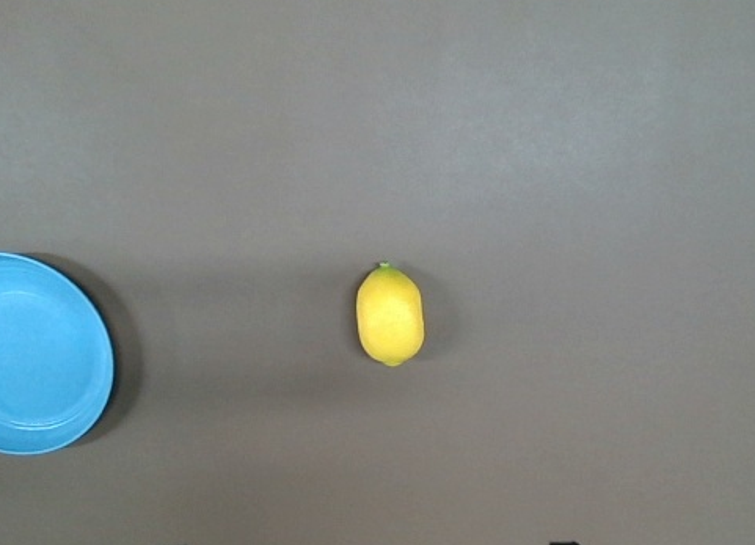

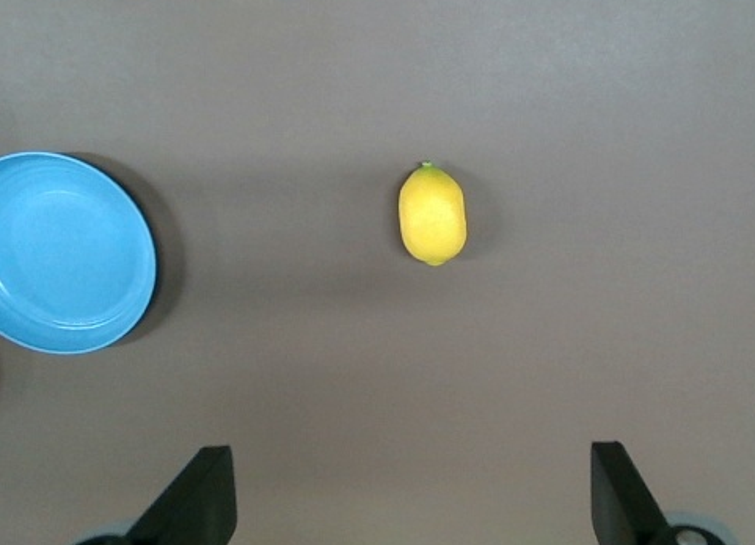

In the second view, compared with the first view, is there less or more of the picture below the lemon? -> more
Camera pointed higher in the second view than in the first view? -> no
